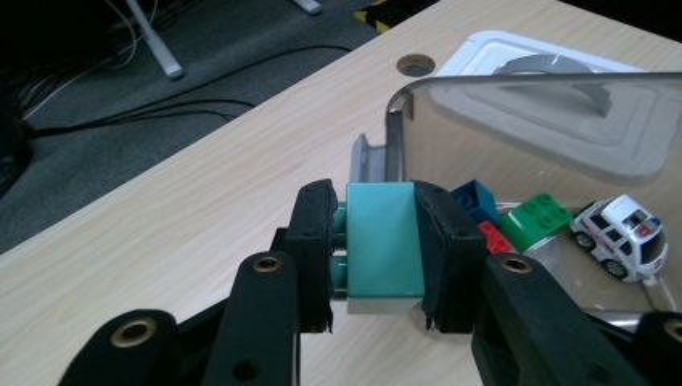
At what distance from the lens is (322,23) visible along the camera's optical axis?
1.71 metres

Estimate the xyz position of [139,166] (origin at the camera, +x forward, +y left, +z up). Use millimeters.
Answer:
(1276, 741, 99)

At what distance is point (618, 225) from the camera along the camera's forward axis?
0.842 ft

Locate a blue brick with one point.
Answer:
(478, 197)

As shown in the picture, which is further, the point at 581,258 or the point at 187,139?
the point at 187,139

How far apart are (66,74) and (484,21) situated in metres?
1.94

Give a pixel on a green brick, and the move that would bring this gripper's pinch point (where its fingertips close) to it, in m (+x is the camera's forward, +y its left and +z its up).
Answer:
[538,217], offset (0.172, -0.153, -0.013)

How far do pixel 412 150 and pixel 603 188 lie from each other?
200 millimetres

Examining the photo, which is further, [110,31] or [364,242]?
[110,31]

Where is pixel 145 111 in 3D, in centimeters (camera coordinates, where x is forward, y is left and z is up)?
(144.8, 81.4, 34.1)

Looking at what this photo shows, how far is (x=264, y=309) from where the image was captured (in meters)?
0.06

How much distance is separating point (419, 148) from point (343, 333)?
157mm

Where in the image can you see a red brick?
[493, 237]

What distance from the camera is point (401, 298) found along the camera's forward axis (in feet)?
0.29

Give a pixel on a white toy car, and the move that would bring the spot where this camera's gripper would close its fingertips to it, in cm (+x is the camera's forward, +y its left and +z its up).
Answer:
(621, 234), offset (14.3, -19.8, -2.3)

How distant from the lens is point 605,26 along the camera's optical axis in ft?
1.51

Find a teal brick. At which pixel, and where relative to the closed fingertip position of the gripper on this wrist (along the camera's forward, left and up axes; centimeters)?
[383, 240], offset (-1.9, -0.2, -0.5)

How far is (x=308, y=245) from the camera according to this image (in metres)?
0.08

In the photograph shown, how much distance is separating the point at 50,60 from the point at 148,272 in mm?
1919

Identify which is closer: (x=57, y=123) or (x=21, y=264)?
(x=21, y=264)

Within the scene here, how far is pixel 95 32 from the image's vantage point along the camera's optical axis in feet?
5.44

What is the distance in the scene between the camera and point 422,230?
9.3 cm
